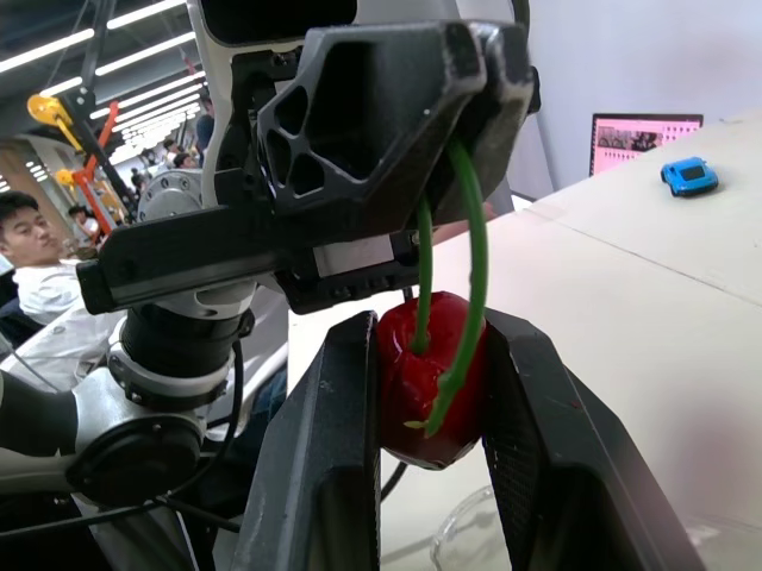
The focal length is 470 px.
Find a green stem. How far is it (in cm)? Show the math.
Location: (419, 345)
Edge pixels: (418, 354), (427, 204)
Span in pixels = sqrt((427 - 418)^2 + (354 - 204)^2) = 150 px
True span: about 2.4 cm
Distance = focal length * true span / span in pixels = 470 * 2.4 / 150 = 7.5 cm
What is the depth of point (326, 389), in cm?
6.5
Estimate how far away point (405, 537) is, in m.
0.270
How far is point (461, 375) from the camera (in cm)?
7.2
